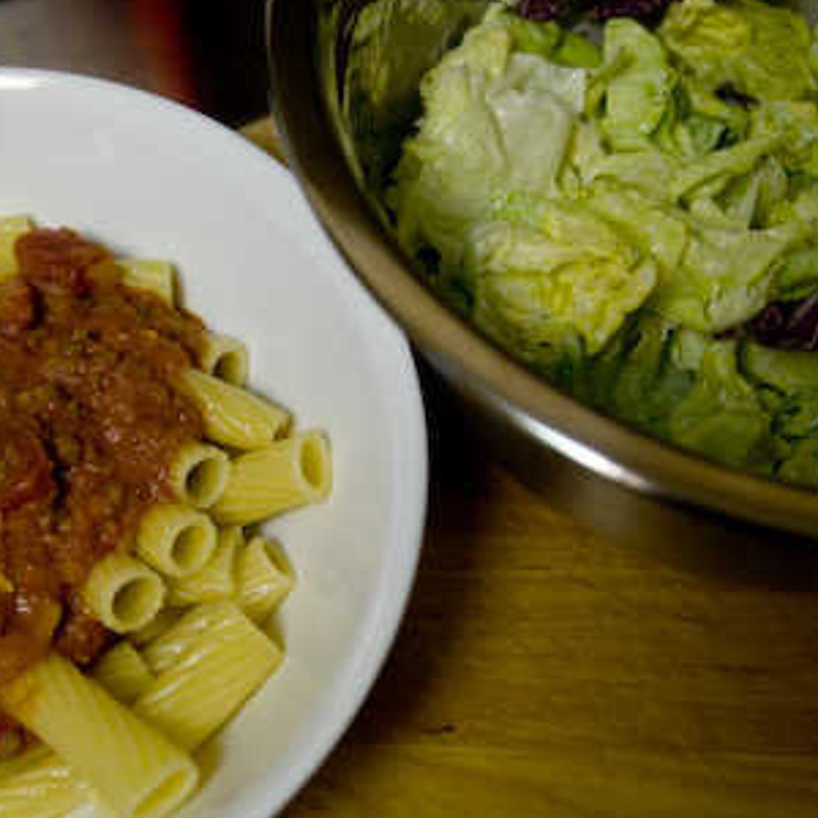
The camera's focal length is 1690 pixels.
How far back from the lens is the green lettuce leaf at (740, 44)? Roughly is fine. about 15 in
